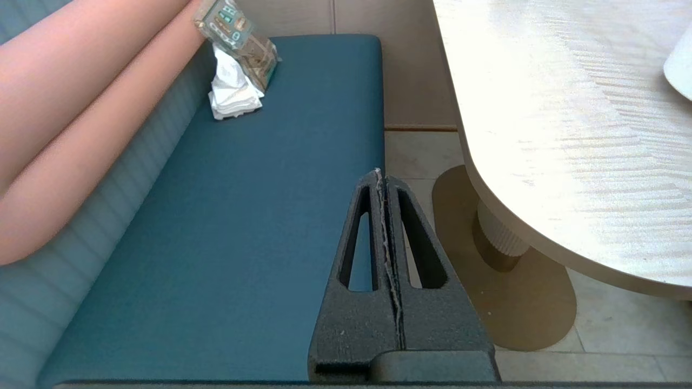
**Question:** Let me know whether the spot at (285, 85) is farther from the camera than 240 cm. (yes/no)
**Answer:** no

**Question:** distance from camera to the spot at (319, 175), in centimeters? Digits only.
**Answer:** 81.5

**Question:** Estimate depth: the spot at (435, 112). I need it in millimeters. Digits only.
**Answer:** 1622

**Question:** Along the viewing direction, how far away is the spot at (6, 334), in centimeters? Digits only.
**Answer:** 52.6

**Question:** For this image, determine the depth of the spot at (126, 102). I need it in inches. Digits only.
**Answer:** 26.4

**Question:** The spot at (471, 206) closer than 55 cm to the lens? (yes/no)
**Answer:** no

